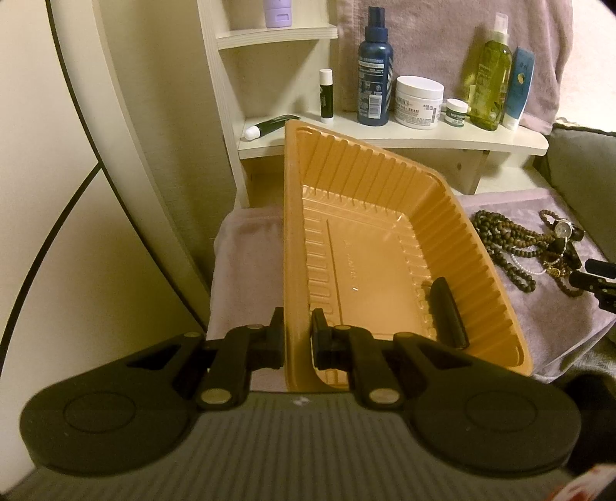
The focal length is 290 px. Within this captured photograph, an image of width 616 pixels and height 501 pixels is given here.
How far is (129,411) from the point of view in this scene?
48mm

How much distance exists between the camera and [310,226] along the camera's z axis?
281 mm

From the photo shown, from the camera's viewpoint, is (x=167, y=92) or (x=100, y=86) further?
(x=167, y=92)

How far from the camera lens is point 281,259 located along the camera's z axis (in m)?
0.330

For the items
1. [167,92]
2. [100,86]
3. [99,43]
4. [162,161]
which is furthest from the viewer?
[162,161]

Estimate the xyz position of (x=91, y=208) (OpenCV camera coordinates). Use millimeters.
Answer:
(-301, -55, 323)

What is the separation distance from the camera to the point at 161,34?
267 mm

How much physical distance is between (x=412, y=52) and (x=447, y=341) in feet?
1.168

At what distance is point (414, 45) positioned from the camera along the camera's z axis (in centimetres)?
29.2

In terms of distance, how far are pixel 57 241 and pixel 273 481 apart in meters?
0.370

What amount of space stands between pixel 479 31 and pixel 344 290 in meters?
0.412

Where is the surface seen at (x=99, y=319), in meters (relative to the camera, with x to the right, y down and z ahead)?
(-0.290, 0.103, 0.322)

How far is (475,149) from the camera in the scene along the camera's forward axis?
1.071 feet

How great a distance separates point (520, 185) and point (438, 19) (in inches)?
13.34

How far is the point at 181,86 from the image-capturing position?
33.4 cm

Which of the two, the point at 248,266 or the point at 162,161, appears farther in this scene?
the point at 162,161

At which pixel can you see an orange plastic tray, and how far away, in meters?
[370,185], 0.326 meters

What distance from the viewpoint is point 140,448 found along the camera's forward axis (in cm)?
3.9
